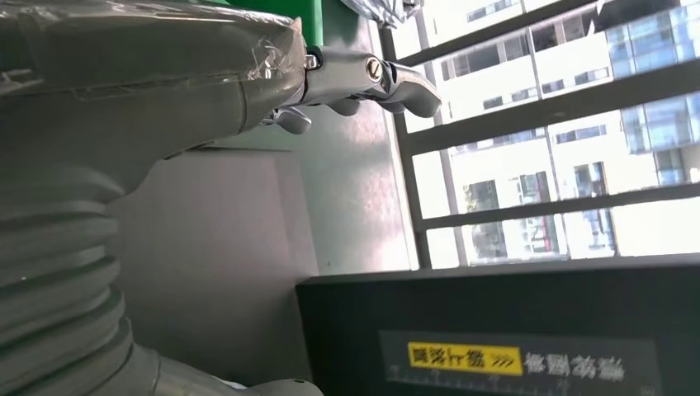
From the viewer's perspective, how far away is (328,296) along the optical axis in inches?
14.11

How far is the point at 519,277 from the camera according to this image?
0.260m

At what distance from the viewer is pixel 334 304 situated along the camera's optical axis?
0.354 m

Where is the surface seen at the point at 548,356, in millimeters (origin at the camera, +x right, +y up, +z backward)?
(142, -116, -253)

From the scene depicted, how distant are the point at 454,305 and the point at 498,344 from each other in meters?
0.042

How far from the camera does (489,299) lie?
27.3 centimetres

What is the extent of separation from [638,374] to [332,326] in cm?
24.2

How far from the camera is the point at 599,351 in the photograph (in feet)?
0.774

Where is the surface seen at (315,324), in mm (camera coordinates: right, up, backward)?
(-36, -134, -368)

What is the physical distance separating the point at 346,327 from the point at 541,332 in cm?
17.2

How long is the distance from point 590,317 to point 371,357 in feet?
0.613

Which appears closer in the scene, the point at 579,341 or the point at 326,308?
the point at 579,341

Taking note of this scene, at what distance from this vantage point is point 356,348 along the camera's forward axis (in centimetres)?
34.3

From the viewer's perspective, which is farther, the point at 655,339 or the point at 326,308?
the point at 326,308

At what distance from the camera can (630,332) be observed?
0.742 feet

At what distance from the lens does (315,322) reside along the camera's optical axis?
368 millimetres

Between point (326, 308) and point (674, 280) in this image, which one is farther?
point (326, 308)

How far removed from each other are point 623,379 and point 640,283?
0.066 meters

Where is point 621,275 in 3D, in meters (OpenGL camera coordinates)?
(0.174, -0.052, -0.227)

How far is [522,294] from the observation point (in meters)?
0.260

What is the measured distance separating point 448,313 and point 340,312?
0.361ft
